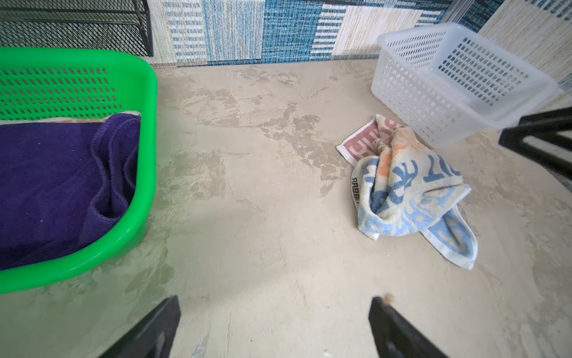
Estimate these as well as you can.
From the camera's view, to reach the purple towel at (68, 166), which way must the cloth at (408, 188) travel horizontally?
left
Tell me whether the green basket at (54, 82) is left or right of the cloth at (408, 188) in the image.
left
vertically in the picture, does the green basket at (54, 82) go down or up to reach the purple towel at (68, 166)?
down
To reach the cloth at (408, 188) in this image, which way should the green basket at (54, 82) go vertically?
down
